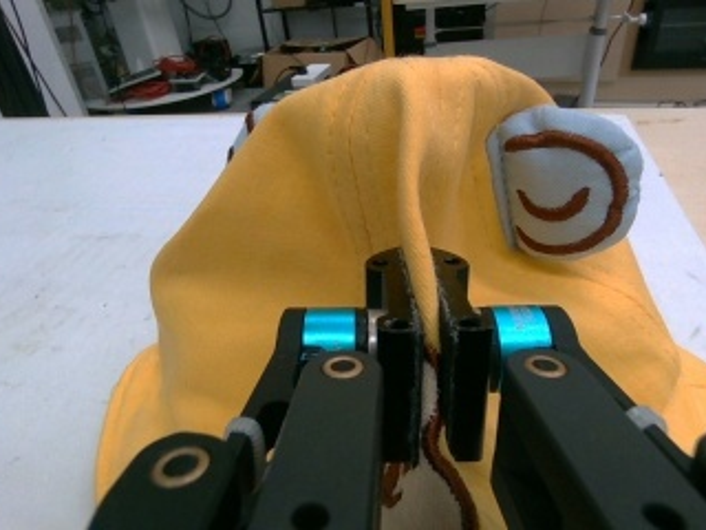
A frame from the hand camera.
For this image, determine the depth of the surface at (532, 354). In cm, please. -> 7.1cm
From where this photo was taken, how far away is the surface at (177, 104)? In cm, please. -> 281.8cm
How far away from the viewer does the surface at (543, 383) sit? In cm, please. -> 6.5cm
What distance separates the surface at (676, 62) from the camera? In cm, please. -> 213.6cm
